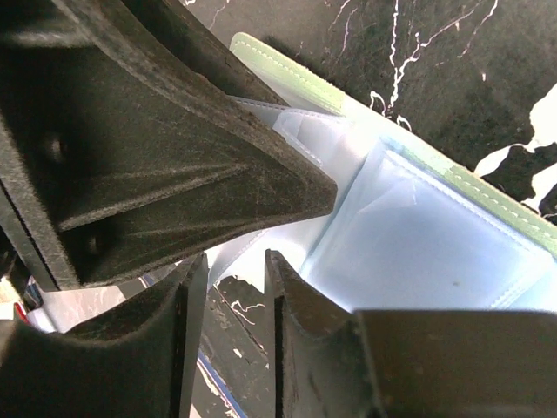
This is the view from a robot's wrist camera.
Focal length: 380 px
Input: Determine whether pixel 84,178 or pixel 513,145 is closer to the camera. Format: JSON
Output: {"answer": "pixel 84,178"}
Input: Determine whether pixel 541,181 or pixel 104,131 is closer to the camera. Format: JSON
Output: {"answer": "pixel 104,131"}
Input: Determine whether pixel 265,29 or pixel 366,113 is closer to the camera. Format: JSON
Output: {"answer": "pixel 366,113"}
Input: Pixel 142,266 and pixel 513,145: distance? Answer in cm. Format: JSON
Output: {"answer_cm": 11.2}
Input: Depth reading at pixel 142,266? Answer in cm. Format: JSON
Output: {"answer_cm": 10.4}
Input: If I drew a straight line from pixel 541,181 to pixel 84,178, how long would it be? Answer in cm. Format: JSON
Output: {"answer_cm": 12.3}
